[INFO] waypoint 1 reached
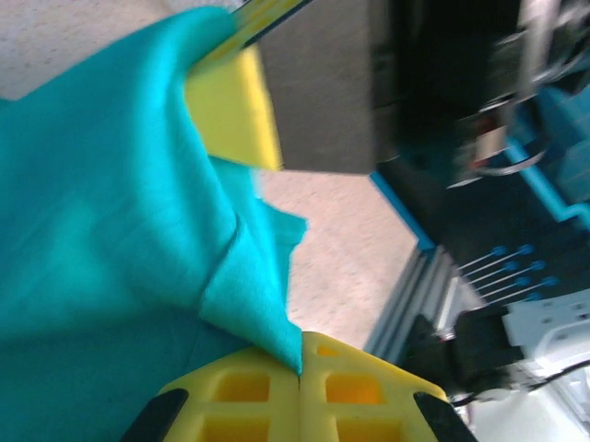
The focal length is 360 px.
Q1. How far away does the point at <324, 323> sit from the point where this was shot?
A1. ~41.5 cm.

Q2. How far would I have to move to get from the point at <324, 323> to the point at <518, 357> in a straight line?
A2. ~19.8 cm.

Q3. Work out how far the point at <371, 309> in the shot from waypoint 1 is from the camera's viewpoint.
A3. ~48.1 cm.

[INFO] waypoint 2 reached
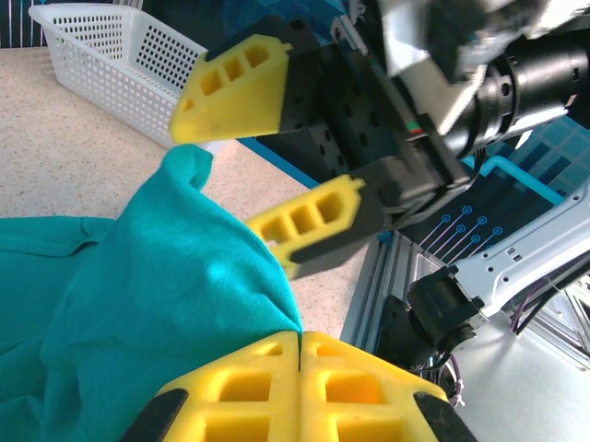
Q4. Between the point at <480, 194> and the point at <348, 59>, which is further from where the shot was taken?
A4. The point at <480, 194>.

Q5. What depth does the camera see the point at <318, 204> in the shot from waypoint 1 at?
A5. ~52.5 cm.

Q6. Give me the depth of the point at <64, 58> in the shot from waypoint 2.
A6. ~53.7 cm.

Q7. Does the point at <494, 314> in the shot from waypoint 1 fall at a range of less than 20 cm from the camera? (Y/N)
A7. N.

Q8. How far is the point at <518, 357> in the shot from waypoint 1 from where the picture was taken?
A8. ~35.1 cm.

